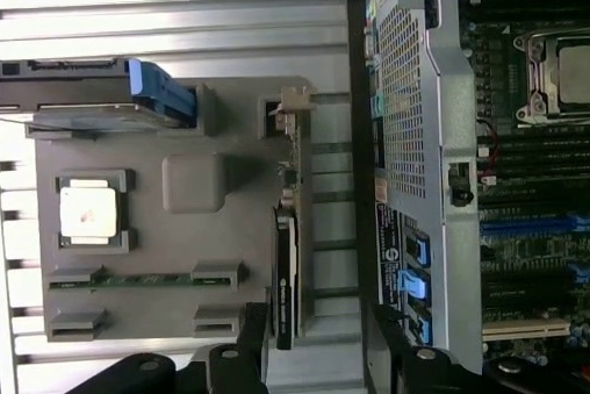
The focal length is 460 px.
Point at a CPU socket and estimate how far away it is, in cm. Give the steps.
Location: (581, 84)
Edge pixels: (576, 28), (579, 123)
Size in pixels = sqrt((579 - 576)^2 + (123 - 28)^2) = 95 px
Actual size ≈ 7.4 cm
Depth = focal length * actual size / size in pixels = 460 * 7.4 / 95 = 35.8 cm
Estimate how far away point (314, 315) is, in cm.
38.1
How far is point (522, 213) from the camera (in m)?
0.359
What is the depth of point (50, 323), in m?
0.345
